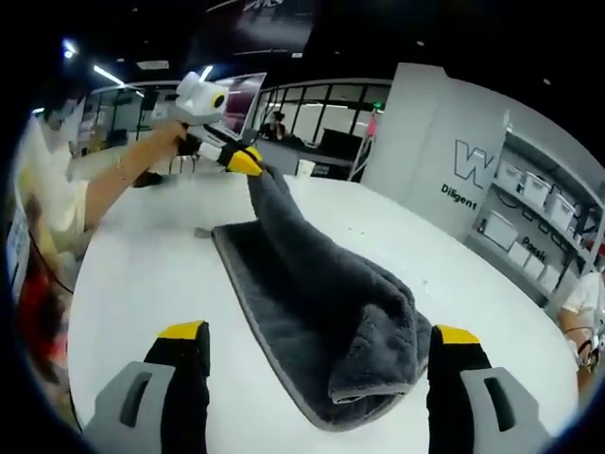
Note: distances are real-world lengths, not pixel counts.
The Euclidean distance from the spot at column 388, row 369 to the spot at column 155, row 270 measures 299 mm.
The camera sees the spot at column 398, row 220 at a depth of 710 mm.
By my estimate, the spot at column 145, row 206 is 333 mm from the camera.
